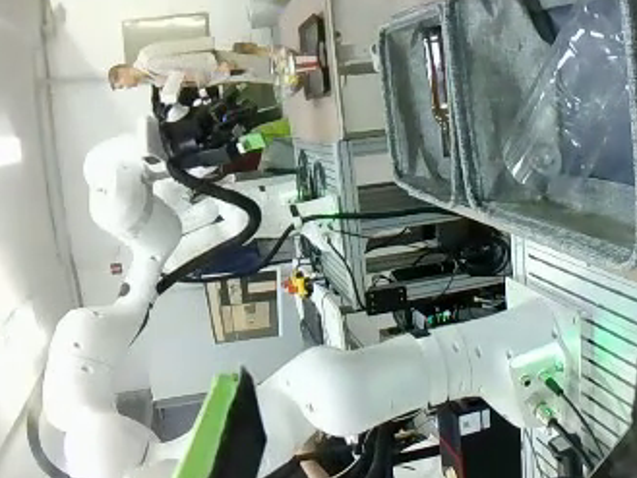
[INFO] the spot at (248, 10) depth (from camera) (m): 5.360
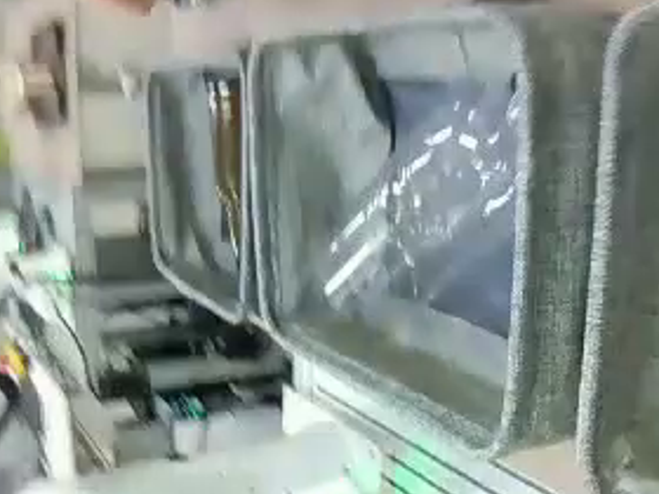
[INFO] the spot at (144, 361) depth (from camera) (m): 2.357
